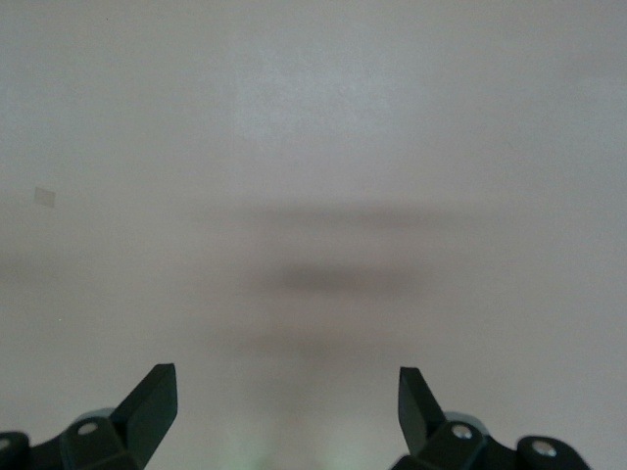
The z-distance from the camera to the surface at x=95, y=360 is 59.7 centimetres.
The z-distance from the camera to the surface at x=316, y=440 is 61.5 centimetres.
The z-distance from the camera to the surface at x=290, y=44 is 49.0 centimetres.
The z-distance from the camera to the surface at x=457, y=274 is 54.9 centimetres.
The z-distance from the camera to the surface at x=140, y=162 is 52.9 centimetres.
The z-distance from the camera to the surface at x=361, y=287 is 55.7 centimetres.
